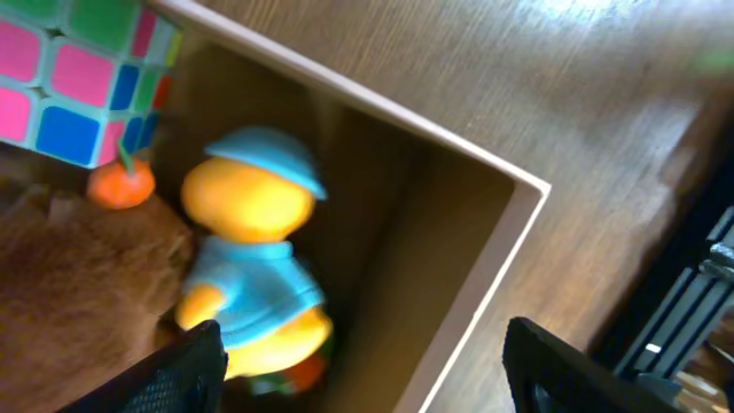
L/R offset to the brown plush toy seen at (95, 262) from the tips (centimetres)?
Around 9.3 cm left.
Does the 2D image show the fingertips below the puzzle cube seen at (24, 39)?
Yes.
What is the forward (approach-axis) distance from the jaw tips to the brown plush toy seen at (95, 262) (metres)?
Something like 0.035 m.
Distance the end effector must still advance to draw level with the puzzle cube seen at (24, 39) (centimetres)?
The puzzle cube seen at (24, 39): 4.6 cm.
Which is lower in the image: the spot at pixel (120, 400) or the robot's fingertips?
The spot at pixel (120, 400) is lower in the image.
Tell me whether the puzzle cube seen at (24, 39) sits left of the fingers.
yes
